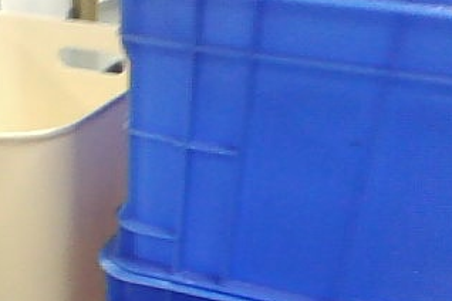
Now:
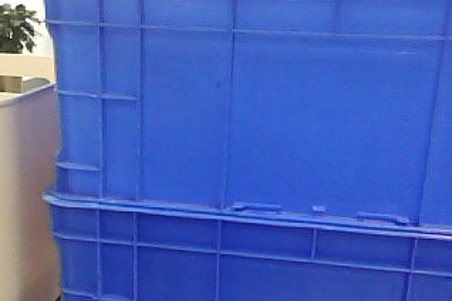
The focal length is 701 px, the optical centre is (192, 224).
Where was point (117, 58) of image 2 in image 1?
[213, 96]
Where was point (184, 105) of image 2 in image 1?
[300, 169]
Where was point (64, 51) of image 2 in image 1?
[144, 79]
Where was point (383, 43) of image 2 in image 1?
out of view
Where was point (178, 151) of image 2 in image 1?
[285, 226]
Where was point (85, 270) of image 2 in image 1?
out of view
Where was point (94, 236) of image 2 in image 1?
out of view
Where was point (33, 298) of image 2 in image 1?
out of view
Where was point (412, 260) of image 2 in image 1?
out of view
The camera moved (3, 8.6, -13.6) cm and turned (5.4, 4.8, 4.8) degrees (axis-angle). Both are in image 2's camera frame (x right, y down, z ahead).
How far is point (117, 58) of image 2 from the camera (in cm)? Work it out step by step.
In image 1: (213, 96)
Lens distortion: small
Corrected for the turn = (213, 96) rotated by (-5.4, -4.8, -4.8) degrees = (146, 164)
Disparity in y = 164 − 58 = 106 px
Pixels from centre = 164 − 224 = -60 px
Depth = (focal length × move down − pixels from centre × move ahead) / disparity = (701 × 8.6 − (-60) × (-13.6)) / 106 = (6028.6 − 816) / 106 = 5212.6 / 106 = 49.2 cm
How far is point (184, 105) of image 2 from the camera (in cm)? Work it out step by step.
In image 1: (300, 169)
Lens distortion: small
Corrected for the turn = (300, 169) rotated by (-5.4, -4.8, -4.8) degrees = (238, 229)
Disparity in y = 229 − 105 = 124 px
Pixels from centre = 229 − 224 = 5 px
Depth = (focal length × move down − pixels from centre × move ahead) / disparity = (701 × 8.6 − 5 × (-13.6)) / 124 = (6028.6 − (-68)) / 124 = 6096.6 / 124 = 49.2 cm
